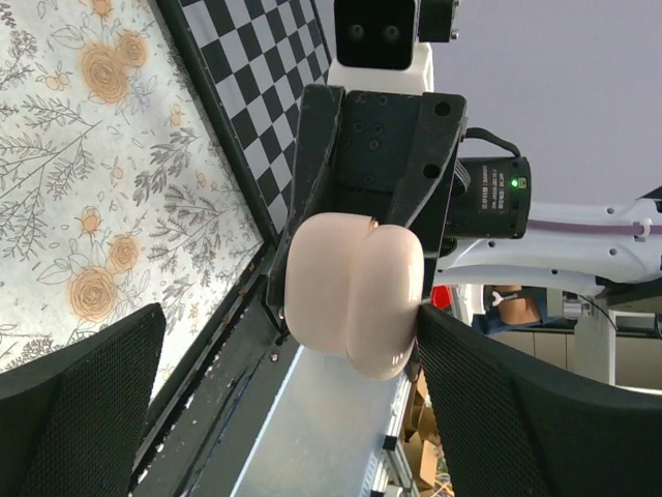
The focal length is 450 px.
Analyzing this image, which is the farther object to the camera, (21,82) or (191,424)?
(191,424)

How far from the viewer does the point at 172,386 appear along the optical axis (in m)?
0.388

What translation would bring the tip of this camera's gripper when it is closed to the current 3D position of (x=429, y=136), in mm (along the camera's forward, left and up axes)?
(62, -59, 72)

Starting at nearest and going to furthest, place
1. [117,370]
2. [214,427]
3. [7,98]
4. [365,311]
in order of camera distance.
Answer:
[117,370]
[365,311]
[7,98]
[214,427]

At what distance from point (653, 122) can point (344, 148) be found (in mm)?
630

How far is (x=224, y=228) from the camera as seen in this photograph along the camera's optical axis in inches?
18.32

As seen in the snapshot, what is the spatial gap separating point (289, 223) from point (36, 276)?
205mm

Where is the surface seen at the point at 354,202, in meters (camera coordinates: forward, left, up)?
(0.234, -0.012, 0.024)

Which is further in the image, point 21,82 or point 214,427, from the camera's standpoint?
point 214,427

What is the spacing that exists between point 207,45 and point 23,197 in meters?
0.232

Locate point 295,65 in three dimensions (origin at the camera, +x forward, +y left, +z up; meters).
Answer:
(0.576, 0.047, 0.237)

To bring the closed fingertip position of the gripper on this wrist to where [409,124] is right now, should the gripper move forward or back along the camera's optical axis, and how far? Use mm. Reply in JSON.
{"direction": "forward", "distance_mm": 79}

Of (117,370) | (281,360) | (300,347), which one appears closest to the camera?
(117,370)

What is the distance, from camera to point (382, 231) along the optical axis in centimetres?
14.7

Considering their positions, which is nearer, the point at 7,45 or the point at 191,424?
the point at 7,45

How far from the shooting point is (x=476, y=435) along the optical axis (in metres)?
0.101

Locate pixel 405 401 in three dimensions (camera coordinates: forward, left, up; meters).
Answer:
(1.017, -0.168, -0.346)

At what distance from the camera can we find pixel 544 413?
7.5cm

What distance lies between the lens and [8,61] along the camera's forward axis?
10.69 inches

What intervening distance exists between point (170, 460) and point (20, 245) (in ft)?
0.740

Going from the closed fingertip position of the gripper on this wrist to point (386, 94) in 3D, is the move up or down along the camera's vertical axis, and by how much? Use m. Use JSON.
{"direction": "up", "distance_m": 0.099}

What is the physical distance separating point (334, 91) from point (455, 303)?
1.340 meters

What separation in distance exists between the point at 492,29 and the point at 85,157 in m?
0.571

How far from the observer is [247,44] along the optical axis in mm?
481

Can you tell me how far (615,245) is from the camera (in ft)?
1.225

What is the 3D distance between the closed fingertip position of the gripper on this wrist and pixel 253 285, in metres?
0.366

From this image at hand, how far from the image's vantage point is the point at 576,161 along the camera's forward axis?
28.53 inches
